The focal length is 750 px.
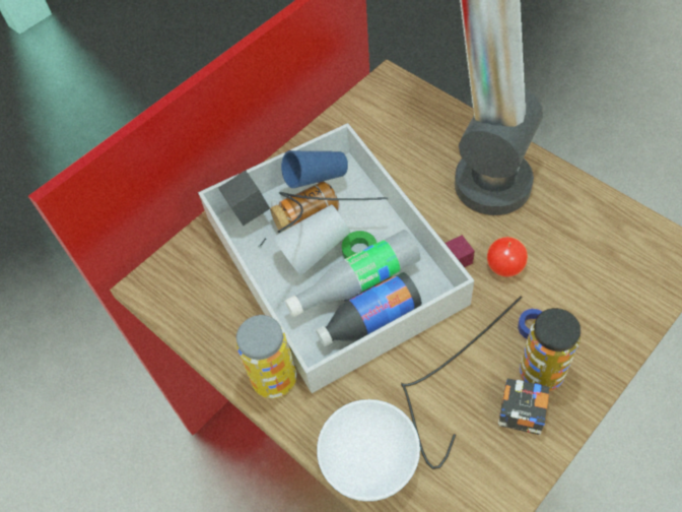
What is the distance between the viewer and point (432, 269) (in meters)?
1.273

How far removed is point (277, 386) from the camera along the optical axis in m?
1.130

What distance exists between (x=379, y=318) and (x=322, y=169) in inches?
11.30

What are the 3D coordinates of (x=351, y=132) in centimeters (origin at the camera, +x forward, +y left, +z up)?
(136.3, -2.0, 22.5)

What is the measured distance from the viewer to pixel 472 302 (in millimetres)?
1236

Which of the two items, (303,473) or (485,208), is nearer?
(485,208)

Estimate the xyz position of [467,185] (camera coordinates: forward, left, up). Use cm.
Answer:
(132.8, -22.5, 12.6)

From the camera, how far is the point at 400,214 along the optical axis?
52.31 inches

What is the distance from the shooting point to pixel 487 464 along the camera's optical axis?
1086 millimetres

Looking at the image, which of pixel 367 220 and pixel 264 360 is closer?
pixel 264 360

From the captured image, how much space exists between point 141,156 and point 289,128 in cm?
37.7

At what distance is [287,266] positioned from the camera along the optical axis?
1.298 meters

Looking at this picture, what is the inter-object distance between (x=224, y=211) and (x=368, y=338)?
408 millimetres

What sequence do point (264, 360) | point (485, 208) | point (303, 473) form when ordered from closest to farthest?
point (264, 360)
point (485, 208)
point (303, 473)

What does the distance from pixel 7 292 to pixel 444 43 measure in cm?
172.0

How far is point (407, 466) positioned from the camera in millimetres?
1069

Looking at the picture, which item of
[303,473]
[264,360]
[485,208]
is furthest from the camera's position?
[303,473]

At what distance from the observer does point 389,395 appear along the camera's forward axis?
1156 mm

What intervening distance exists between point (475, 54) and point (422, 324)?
1.387 feet

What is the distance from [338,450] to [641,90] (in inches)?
78.53

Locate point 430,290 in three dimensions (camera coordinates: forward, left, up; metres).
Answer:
(1.251, -0.151, -0.057)

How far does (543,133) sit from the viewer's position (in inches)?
98.01
